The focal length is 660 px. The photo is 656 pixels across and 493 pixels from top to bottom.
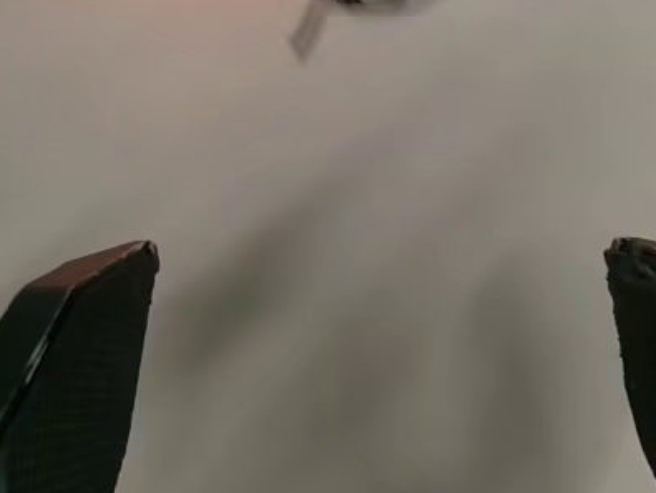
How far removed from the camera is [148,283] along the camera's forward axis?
9.9 centimetres

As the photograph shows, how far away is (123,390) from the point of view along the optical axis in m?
0.085

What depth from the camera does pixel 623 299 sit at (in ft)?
0.308

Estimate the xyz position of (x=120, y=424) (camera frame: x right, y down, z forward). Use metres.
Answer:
(-0.026, 0.022, 0.083)

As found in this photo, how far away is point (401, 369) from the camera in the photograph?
14.5 centimetres

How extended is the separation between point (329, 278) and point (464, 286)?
0.106 ft

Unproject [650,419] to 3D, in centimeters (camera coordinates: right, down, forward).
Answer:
(4.2, 2.2, 8.6)

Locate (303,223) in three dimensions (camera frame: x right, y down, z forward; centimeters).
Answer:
(-0.6, -0.6, 16.9)

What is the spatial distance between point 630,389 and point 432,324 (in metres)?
0.063

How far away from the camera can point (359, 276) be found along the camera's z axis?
16.0 cm

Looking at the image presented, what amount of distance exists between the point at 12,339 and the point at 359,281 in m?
0.101

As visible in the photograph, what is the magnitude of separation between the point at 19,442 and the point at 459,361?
0.339 ft

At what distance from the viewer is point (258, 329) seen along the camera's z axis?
14.6cm

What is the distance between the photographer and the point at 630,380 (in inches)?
3.63

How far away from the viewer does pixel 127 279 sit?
88 millimetres

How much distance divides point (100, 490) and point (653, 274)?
74 mm

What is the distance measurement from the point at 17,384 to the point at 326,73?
0.160 meters

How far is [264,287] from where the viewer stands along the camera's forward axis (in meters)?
0.155
